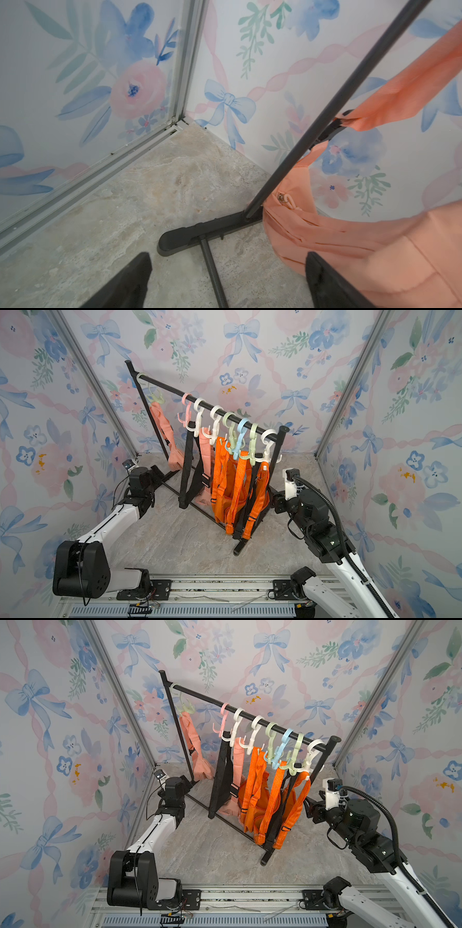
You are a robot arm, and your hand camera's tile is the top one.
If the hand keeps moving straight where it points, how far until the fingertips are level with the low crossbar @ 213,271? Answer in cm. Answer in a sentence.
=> The forward distance from the fingertips along the approach axis to the low crossbar @ 213,271 is 10.1 centimetres.
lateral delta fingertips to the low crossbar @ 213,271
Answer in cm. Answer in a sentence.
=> For the fingers to line up with the low crossbar @ 213,271, the hand should shift 2.3 centimetres left.
